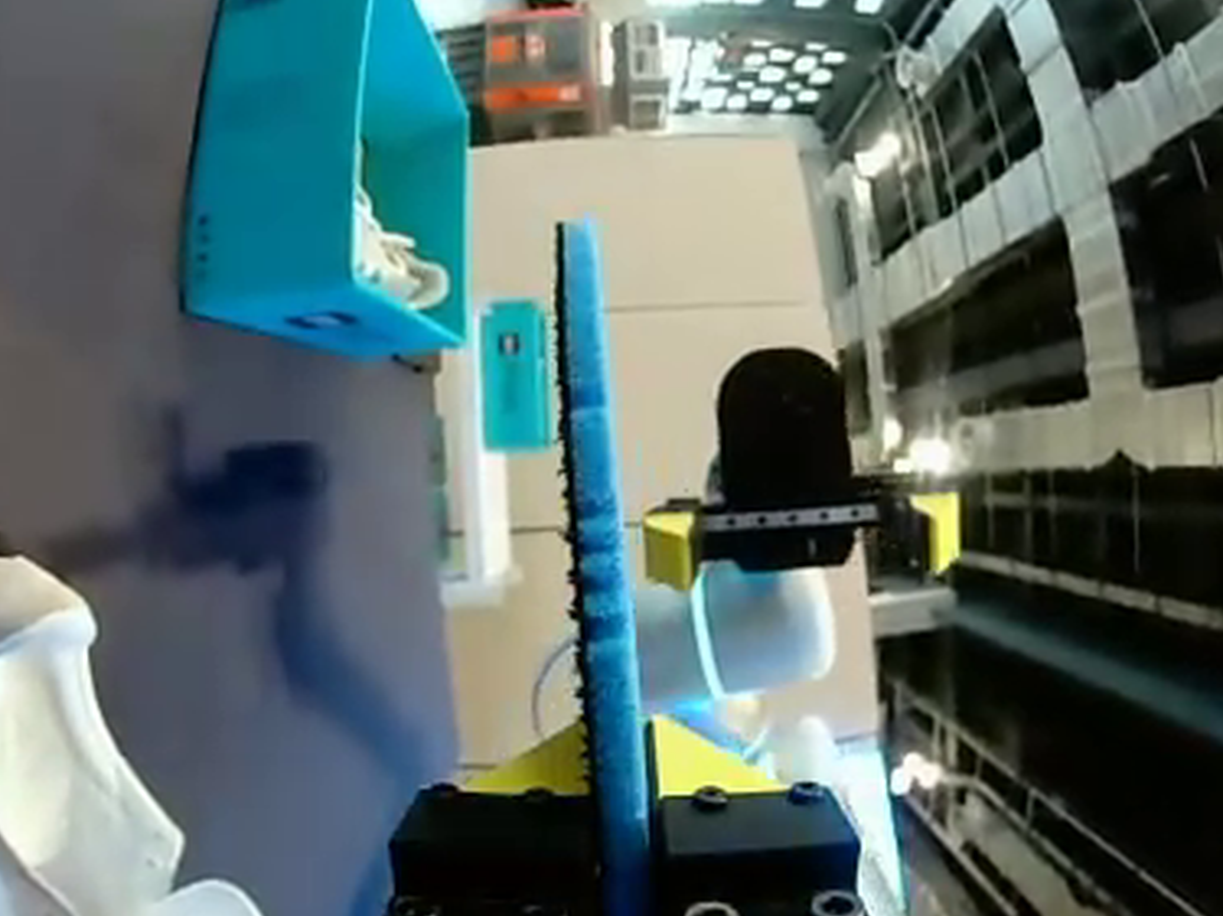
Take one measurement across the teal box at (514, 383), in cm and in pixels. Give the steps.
Physical size ≈ 40.6 cm
Endpoints: (511, 300), (517, 450)
Apparent size = √((517 − 511)² + (450 − 300)²) = 150 px
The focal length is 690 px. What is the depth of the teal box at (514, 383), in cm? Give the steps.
Distance = focal length × physical size / apparent size = 690 × 40.6 / 150 = 186.8 cm
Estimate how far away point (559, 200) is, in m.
2.606
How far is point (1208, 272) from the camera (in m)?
3.331
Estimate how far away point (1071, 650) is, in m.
4.629
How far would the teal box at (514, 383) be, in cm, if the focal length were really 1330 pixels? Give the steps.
Distance = focal length × physical size / apparent size = 1330 × 40.6 / 150 = 360.0 cm
